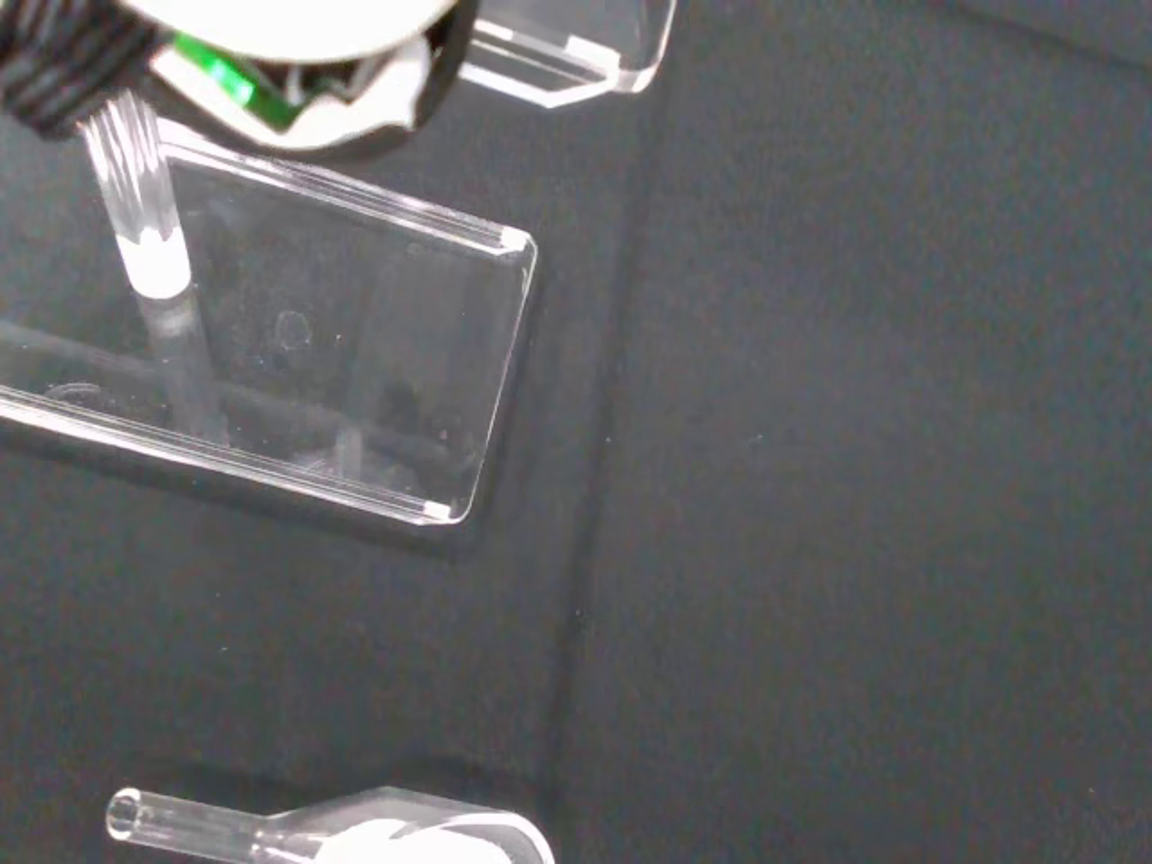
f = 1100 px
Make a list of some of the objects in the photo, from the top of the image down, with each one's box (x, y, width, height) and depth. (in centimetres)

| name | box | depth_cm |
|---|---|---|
| clear plastic tray | [463, 0, 214, 108] | 14.4 |
| clear plastic tray | [0, 122, 536, 404] | 32.0 |
| clear plastic funnel | [106, 788, 448, 76] | 26.5 |

